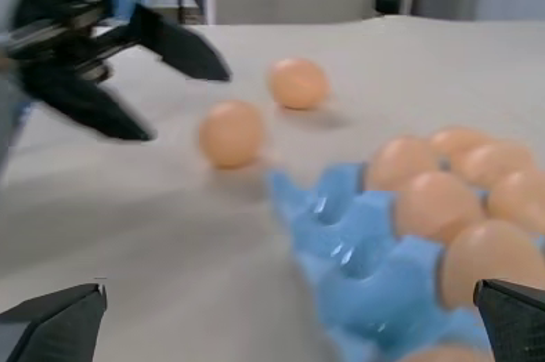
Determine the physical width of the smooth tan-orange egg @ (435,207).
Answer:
Something like 1.5 inches.
